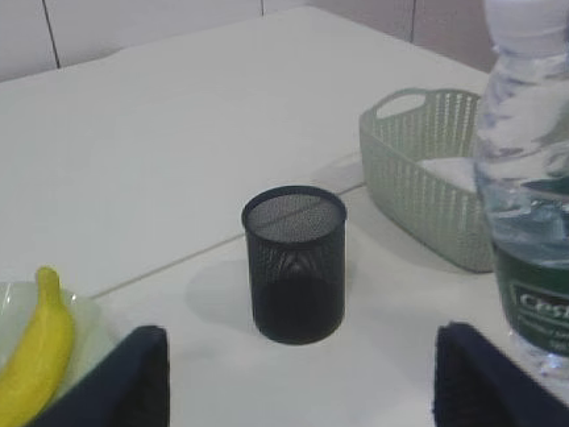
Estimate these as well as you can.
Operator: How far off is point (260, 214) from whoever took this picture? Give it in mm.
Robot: 530 millimeters
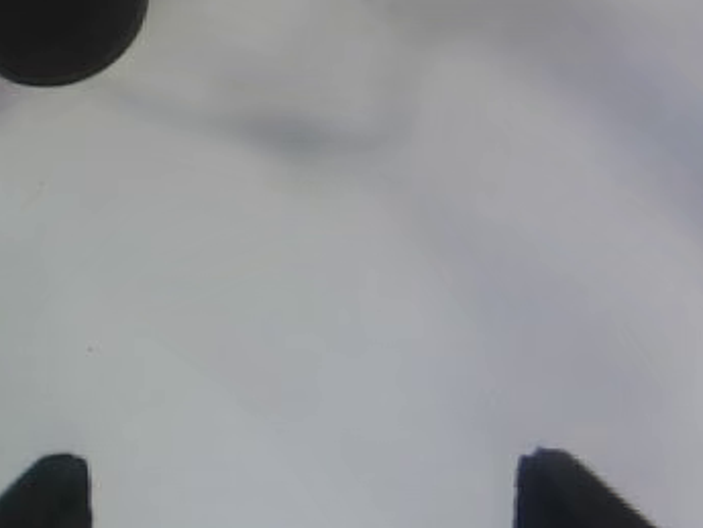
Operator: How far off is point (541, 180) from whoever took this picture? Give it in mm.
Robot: 382 millimeters
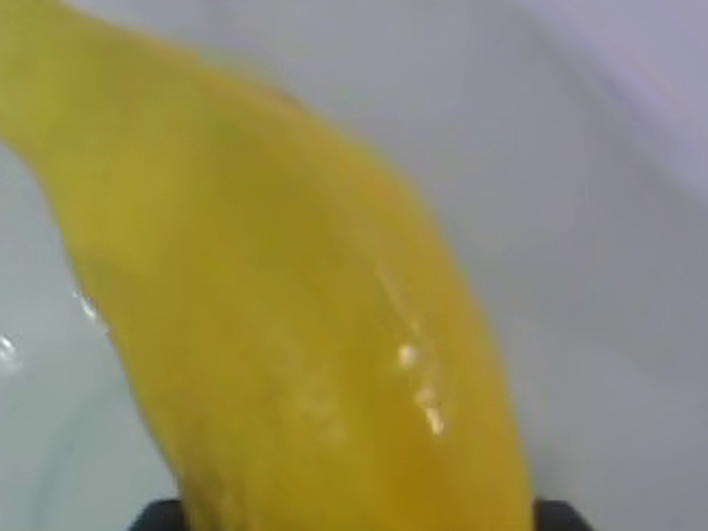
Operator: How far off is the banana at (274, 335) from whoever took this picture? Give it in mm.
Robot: 100 millimeters
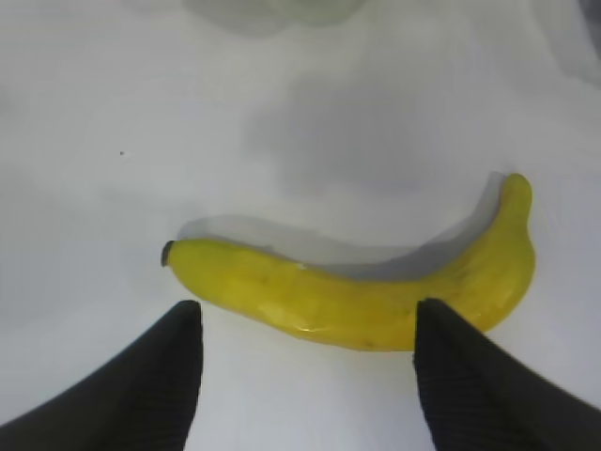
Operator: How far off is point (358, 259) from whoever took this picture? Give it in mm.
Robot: 256 millimeters
